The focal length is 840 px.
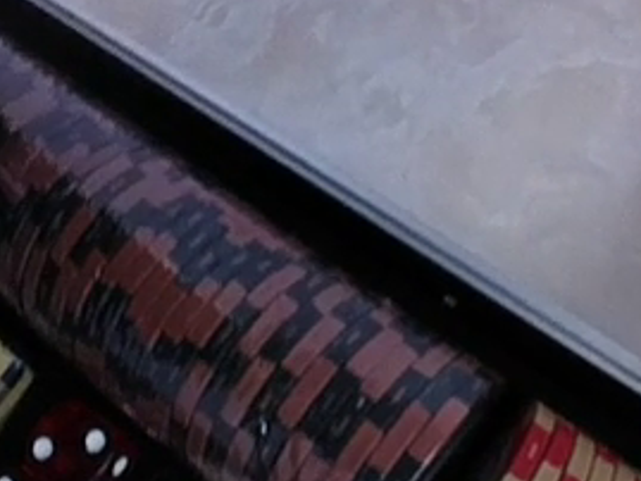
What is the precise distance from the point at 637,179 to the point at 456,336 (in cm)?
6.6

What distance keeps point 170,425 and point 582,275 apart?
8.6cm

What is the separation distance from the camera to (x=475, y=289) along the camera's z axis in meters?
0.127

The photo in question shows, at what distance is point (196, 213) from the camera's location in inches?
4.99

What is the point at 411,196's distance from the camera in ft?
0.565

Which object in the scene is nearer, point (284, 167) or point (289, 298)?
point (289, 298)

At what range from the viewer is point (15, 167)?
5.22 inches

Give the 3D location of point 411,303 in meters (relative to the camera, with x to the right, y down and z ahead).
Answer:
(0.014, 0.010, 0.133)

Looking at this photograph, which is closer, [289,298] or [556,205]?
[289,298]

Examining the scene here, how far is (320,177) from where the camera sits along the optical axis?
13.8cm

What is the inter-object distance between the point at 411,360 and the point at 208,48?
0.364 feet

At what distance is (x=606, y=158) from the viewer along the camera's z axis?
17.2cm

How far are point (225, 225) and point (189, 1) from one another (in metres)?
0.099

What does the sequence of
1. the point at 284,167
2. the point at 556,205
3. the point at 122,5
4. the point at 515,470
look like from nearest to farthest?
the point at 515,470 → the point at 284,167 → the point at 556,205 → the point at 122,5

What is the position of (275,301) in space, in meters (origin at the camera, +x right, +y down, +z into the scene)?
(-0.006, 0.008, 0.117)

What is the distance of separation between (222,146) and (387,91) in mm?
54

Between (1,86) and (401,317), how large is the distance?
8.2 centimetres

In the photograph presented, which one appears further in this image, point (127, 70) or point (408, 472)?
point (127, 70)

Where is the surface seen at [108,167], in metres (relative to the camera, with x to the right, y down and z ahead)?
(-0.034, -0.011, 0.131)

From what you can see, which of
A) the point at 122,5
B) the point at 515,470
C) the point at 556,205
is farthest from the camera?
the point at 122,5

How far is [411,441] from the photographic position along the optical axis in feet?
0.345

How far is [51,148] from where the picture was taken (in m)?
0.134

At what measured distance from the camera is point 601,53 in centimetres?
18.4
